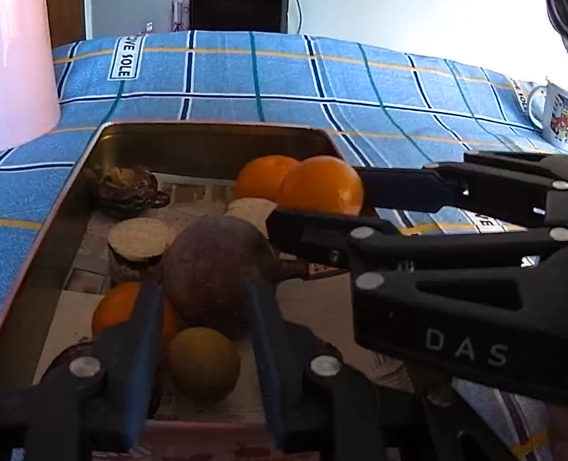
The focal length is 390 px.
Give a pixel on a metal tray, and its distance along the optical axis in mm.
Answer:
(63,219), 157 mm

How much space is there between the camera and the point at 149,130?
0.23 m

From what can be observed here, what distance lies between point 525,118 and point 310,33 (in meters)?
1.37

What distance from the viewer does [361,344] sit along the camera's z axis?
0.09 m

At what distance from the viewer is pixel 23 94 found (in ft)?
0.88

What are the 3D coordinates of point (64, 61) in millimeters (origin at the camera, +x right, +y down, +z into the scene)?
(-266, -210, 391)

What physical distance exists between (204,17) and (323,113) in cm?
186.1

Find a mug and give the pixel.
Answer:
(558,111)

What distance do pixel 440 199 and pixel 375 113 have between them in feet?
1.01

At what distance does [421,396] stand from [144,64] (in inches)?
17.54

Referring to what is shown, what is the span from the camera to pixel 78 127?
1.039 feet

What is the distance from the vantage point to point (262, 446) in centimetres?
9.7

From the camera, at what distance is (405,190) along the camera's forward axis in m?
0.16

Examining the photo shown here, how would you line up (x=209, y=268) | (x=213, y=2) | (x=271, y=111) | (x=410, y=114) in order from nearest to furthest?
(x=209, y=268)
(x=271, y=111)
(x=410, y=114)
(x=213, y=2)

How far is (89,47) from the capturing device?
15.82 inches

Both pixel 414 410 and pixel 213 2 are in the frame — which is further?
pixel 213 2

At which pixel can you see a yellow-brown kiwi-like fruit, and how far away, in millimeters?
(204, 363), 119 millimeters

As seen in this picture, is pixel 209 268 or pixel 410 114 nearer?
pixel 209 268

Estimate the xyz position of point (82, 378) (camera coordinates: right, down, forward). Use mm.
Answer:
(-41, 32, 70)

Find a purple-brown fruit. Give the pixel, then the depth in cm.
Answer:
(218, 269), 14.0 cm

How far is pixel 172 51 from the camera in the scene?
420 millimetres

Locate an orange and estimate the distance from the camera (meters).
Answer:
(321, 185), 0.153 meters
